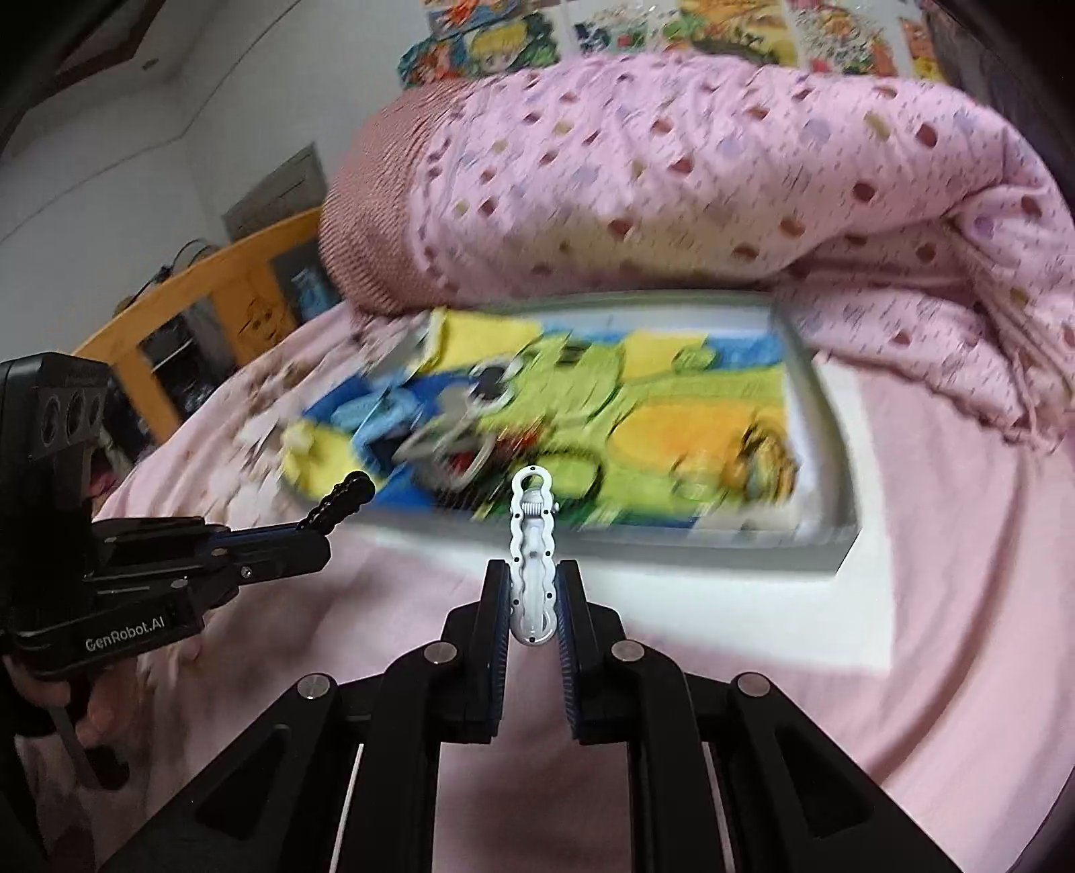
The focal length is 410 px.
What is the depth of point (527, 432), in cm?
27.4
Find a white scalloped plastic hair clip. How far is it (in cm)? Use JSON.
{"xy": [531, 544], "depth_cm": 12.5}
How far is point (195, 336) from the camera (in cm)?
144.7
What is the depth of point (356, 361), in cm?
47.3
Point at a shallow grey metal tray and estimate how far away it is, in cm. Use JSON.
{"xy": [824, 404], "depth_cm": 19.0}
